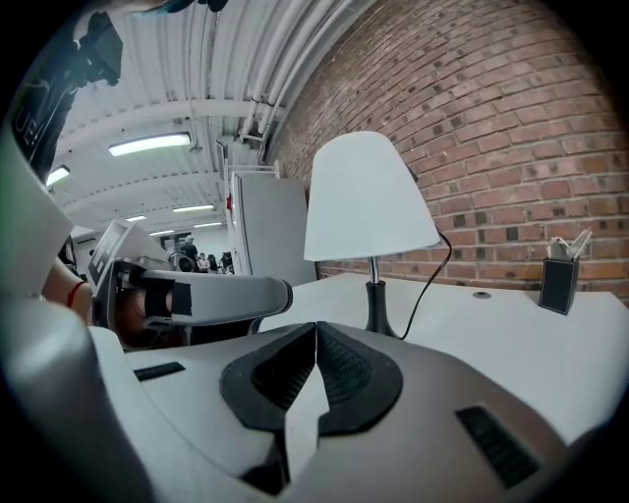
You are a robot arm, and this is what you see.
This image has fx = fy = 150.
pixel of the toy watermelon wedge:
not visible
the lamp @ [369, 196]–the surface at [201, 171] distance (inches):
159
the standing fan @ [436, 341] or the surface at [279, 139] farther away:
not found
